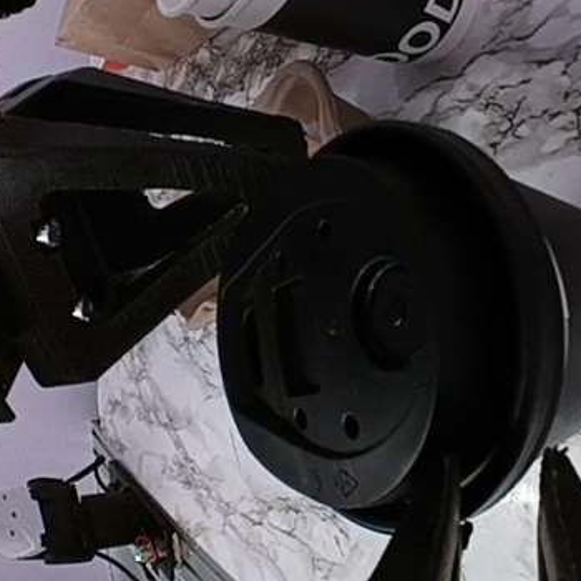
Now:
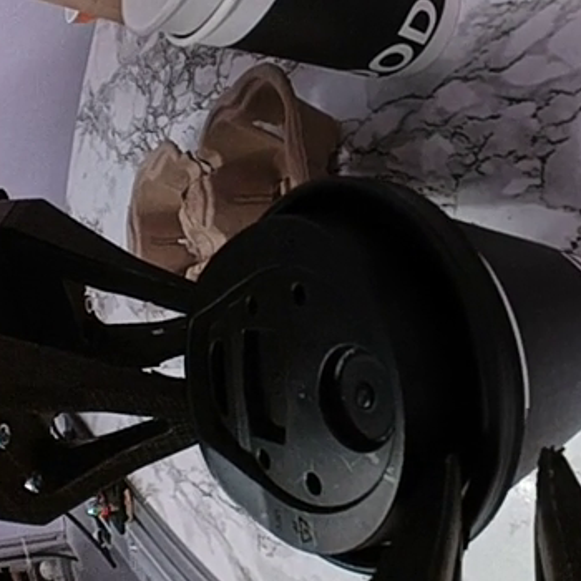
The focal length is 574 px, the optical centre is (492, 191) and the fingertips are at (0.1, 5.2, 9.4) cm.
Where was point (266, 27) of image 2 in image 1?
[296, 4]
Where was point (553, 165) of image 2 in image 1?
out of view
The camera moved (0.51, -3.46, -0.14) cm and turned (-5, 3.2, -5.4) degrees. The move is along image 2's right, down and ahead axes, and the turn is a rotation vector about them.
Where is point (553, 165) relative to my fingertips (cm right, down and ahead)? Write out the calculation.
In image 1: out of view, so can't triangulate
Estimated depth ≈ 21.5 cm
Right of the camera = (x − centre x) × depth / focal length = (553 − 492) × 21.5 / 574 = 2.3 cm
Down from the camera = (y − centre y) × depth / focal length = (165 − 191) × 21.5 / 574 = -1.0 cm
From the fingertips = (right, down, depth) − fingertips = (2.3, -1.0, 21.5) − (0.1, 5.2, 9.4) = (2.2, -6.2, 12.1) cm
Would the fingertips close on that exact spot? no
